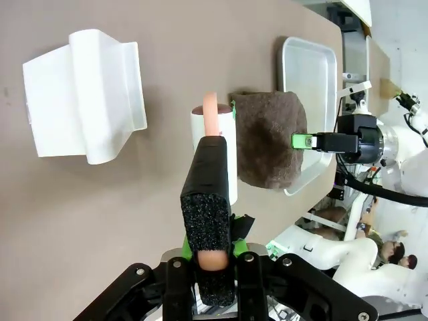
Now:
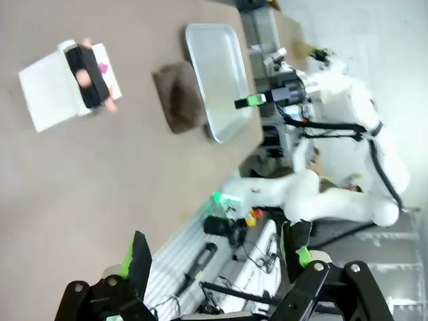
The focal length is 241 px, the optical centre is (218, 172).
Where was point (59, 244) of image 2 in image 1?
[51, 295]
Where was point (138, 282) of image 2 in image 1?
on the gripper
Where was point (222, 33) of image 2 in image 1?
[321, 56]
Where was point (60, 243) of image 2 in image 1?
[53, 295]
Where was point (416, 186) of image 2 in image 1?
out of view
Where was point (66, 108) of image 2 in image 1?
[73, 142]
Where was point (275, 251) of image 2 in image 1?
hidden
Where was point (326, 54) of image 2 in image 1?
[414, 102]
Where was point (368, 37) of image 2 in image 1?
out of view
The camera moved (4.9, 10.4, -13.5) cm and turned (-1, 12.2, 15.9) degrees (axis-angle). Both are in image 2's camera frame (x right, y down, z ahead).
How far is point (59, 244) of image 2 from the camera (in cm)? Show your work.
Same point in image 1: (51, 295)
Lens distortion: too large to triangulate
Depth ≈ 33.1 cm
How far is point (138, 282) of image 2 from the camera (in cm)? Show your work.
Same point in image 1: it moves with the camera, so can't triangulate
Depth ≈ 10.8 cm
